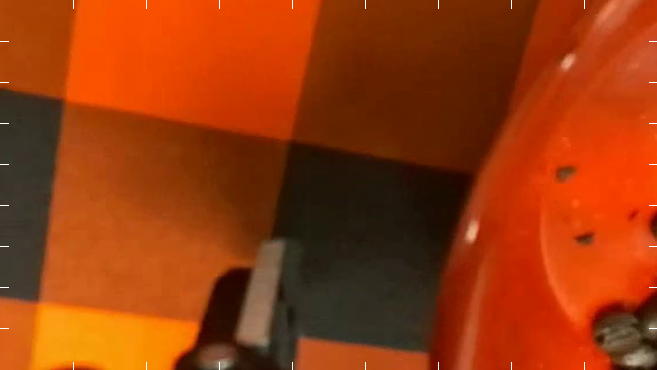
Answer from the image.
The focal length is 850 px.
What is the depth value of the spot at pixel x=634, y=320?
0.175 m
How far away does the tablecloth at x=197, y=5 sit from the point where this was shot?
0.148 m
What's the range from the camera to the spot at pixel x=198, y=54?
0.151 m
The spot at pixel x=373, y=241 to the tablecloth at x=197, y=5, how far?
0.057 m
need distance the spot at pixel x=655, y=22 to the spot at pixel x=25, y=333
0.132 m
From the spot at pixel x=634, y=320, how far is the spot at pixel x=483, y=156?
0.048 m
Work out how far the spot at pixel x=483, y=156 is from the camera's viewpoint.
0.166 m
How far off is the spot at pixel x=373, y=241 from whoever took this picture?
0.170 m
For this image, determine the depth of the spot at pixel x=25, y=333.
0.166 m
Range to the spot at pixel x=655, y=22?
0.154 m
